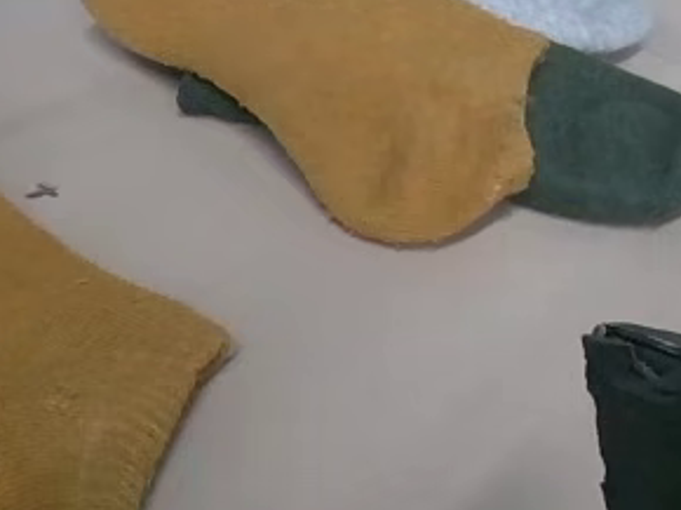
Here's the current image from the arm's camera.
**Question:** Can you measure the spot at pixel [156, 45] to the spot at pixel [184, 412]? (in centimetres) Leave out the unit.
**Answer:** 13.5

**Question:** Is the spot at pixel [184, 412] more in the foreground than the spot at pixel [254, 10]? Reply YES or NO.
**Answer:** YES

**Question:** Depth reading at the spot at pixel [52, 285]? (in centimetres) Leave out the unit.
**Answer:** 19.9

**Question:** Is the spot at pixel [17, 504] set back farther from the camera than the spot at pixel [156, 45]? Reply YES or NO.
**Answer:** NO

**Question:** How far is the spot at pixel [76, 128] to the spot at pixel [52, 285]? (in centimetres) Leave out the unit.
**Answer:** 7.6

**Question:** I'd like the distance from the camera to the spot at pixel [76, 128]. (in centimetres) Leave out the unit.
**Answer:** 26.0

